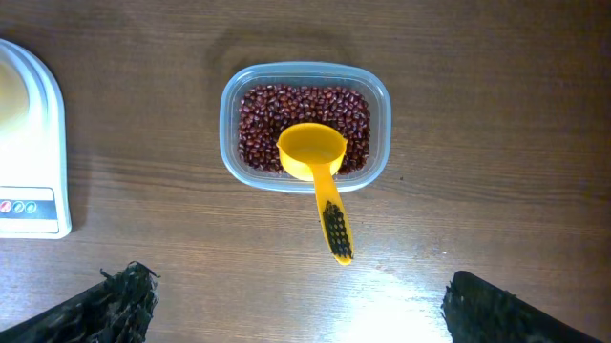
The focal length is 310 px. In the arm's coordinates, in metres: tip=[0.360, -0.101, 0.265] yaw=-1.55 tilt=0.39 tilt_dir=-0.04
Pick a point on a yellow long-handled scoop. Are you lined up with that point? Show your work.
Yellow long-handled scoop: pixel (313, 151)
Spot straight below the gripper: (298, 191)
Gap right in the image ~ 0.014 m
Gap up in the image ~ 0.046 m
Image right, in the arm's axes = (cos(yaw), sin(yaw)) = (cos(-1.55), sin(-1.55)) = (0.021, -1.000)
Image up, in the arm's axes = (-sin(yaw), cos(yaw)) = (1.000, 0.021)
Move = gap right * image right + gap up * image up = 0.014 * (0.021, -1.000) + 0.046 * (1.000, 0.021) = (0.046, -0.013) m
Target = tip + move = (0.360, -0.101) + (0.046, -0.013) = (0.406, -0.114) m
Distance to move = sqrt(0.046**2 + (-0.013)**2) = 0.048 m
Lined up (within 0.02 m)? 0.048 >= 0.02, so no
